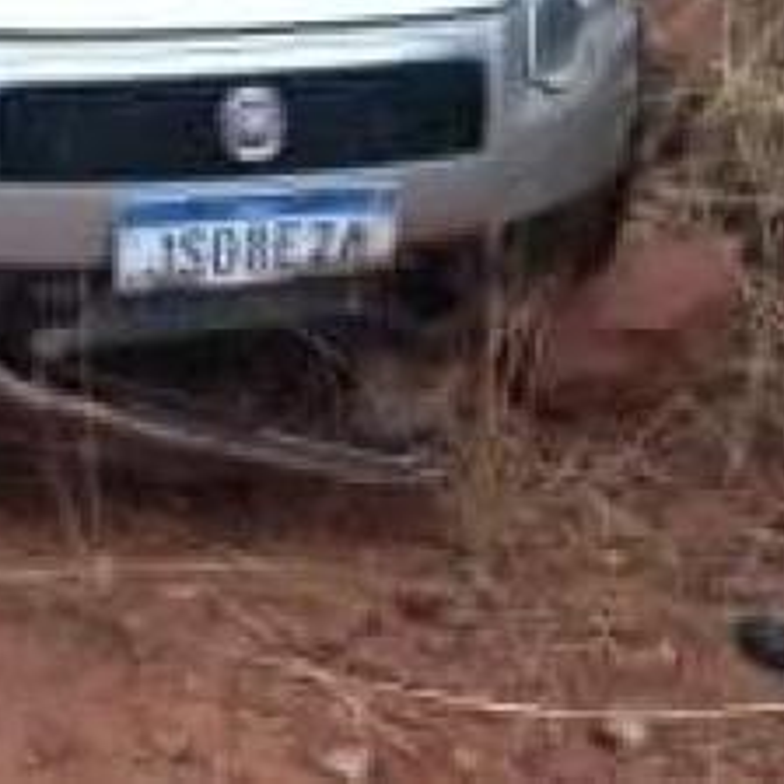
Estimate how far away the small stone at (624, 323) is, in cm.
489.8
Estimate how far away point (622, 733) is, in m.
4.164
